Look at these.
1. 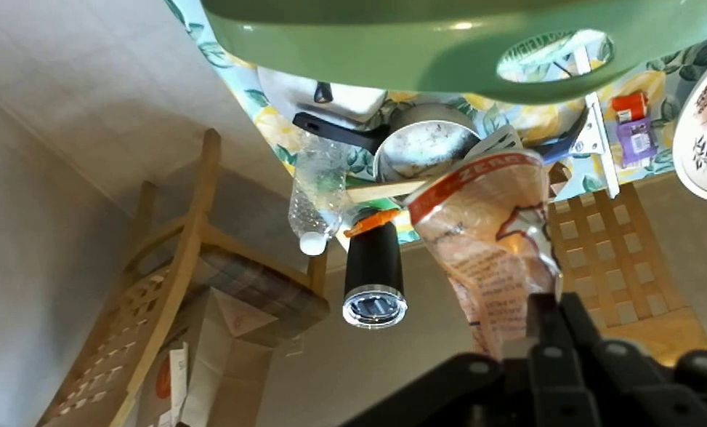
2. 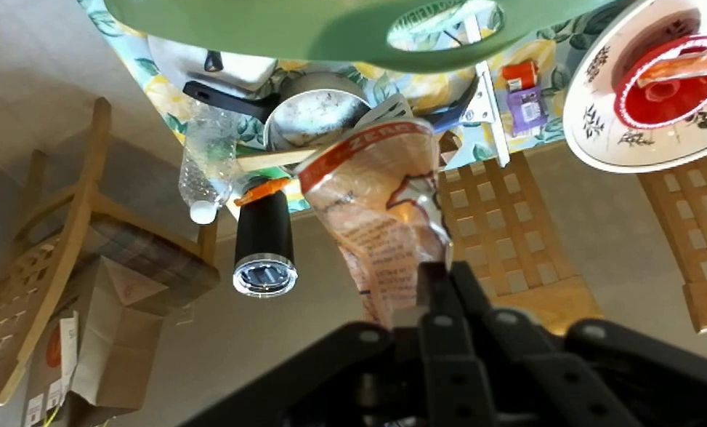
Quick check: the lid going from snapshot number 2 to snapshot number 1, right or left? right
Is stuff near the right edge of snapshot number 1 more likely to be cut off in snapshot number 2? no
